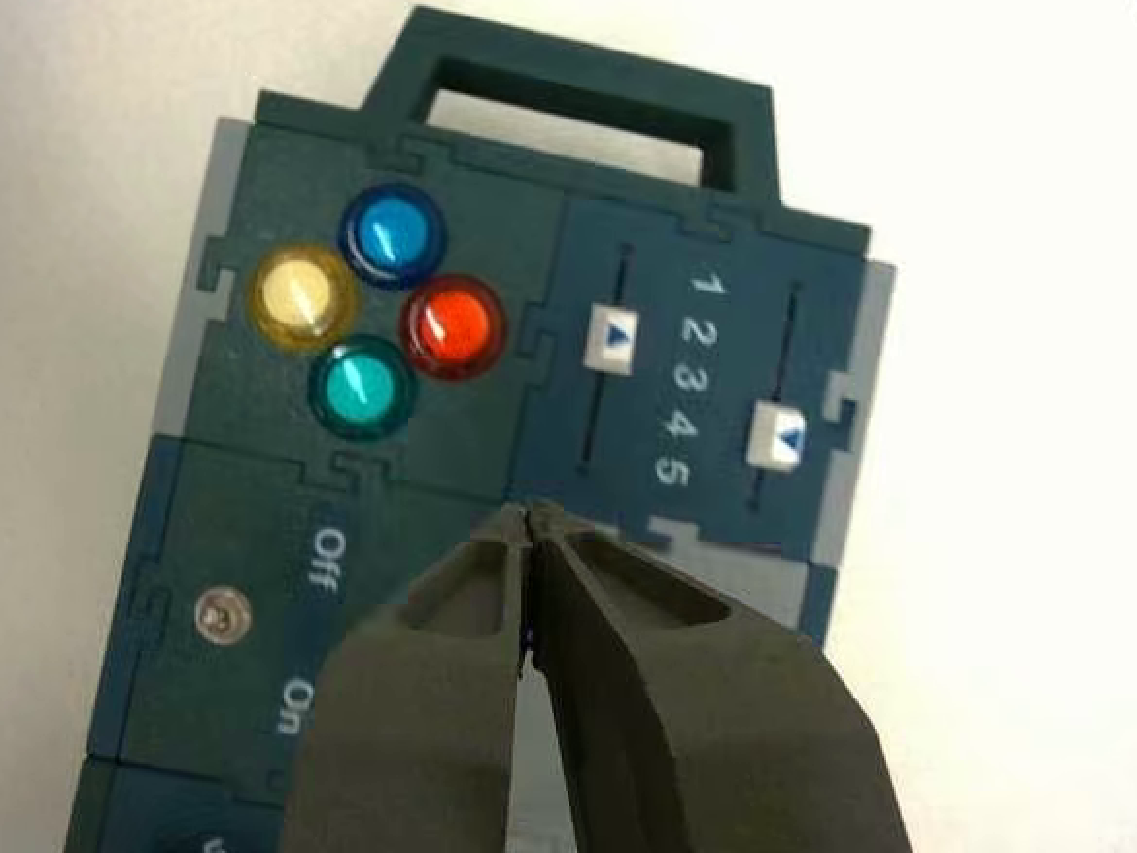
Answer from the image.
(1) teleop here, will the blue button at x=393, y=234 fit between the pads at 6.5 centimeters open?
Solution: yep
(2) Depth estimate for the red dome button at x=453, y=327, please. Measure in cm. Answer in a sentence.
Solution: Relative to the camera, the red dome button at x=453, y=327 sits at a depth of 25 centimeters.
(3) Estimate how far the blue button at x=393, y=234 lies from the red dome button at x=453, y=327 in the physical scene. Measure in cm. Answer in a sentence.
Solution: distance from the red dome button at x=453, y=327 to the blue button at x=393, y=234 is roughly 3 centimeters
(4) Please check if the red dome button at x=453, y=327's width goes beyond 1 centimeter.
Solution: yep
